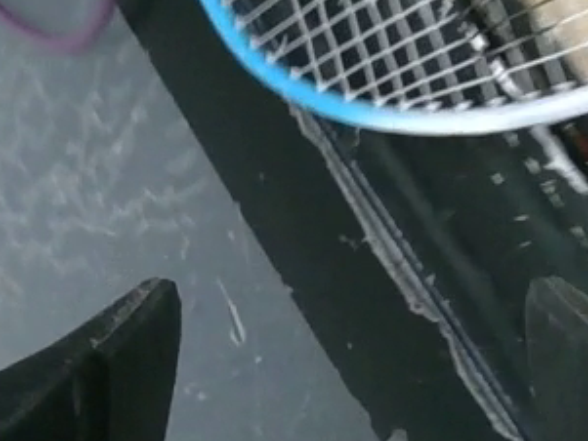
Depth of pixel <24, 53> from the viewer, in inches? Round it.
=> 14
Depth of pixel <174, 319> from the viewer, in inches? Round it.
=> 6
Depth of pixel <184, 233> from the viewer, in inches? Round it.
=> 13
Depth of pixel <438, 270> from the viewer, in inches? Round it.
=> 10
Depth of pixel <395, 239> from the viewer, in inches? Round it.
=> 10
